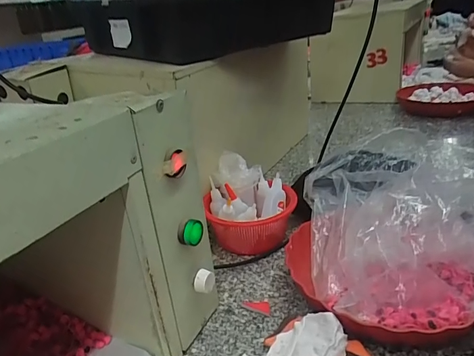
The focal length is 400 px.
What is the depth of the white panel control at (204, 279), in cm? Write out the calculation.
Opposite edges: (203, 268), (203, 293)
True size ≈ 2.8 cm
Apparent size = 293 - 268 = 25 px
Depth = focal length * true size / apparent size = 400 * 2.8 / 25 = 44.8 cm
